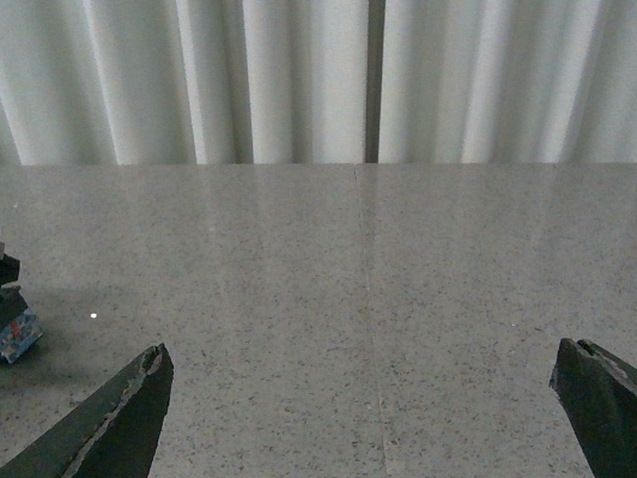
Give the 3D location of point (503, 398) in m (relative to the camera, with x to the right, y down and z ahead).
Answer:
(0.116, 0.100, 0.298)

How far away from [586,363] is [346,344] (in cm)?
25.8

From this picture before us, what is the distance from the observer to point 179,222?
514 mm

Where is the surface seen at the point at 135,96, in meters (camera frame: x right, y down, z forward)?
(-0.253, -0.197, 0.658)

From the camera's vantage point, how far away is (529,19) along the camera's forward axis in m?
0.61

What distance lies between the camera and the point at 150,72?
65.7 centimetres

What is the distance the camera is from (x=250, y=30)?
2.003 feet

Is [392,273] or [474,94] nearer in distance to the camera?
[392,273]

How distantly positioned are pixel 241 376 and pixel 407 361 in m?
0.11

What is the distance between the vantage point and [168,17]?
636 millimetres

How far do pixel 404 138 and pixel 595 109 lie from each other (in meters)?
0.27

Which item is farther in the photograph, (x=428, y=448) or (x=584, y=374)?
(x=428, y=448)

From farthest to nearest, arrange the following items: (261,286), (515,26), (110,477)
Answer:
1. (515,26)
2. (261,286)
3. (110,477)

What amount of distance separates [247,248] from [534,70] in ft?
1.53

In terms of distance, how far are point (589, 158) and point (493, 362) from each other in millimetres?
510

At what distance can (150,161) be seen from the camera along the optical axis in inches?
27.87

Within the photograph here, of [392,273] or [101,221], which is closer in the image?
[392,273]

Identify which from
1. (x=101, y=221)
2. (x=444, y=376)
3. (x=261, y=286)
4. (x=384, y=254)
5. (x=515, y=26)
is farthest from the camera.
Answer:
(x=515, y=26)

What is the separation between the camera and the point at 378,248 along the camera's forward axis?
0.46 meters

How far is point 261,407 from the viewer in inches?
11.44

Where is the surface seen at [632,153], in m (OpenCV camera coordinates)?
(0.448, -0.121, 0.684)

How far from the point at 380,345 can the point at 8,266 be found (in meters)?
0.25

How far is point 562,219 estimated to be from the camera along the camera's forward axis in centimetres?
51.6
